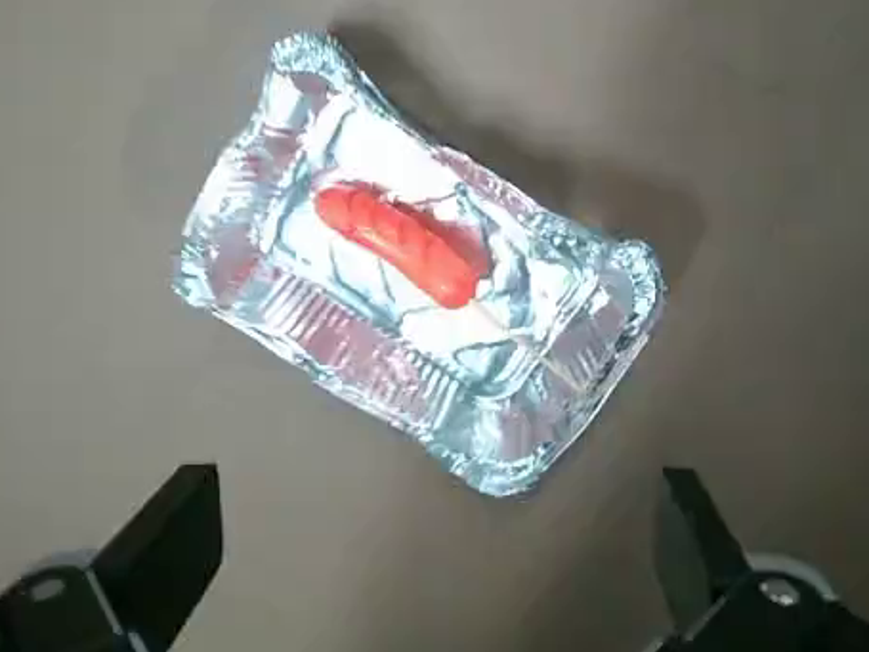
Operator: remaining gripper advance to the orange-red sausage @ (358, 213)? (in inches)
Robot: 9.5 in.
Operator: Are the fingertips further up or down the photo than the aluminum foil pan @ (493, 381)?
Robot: Down.
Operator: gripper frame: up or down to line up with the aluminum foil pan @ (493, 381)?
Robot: Down.
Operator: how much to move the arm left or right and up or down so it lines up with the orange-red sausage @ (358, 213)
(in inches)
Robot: Left by 2.4 in and up by 1.3 in.
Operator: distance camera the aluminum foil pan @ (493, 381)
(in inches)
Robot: 16.1 in.
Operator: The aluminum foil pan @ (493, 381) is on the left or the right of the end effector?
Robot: Right.
